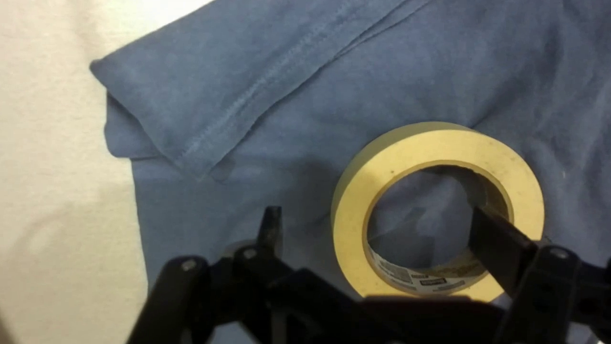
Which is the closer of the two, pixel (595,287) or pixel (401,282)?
pixel (595,287)
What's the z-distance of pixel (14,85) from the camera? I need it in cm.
20.6 cm
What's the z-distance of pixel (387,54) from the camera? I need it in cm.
18.8 cm
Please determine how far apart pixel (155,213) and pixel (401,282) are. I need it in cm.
15.9 cm
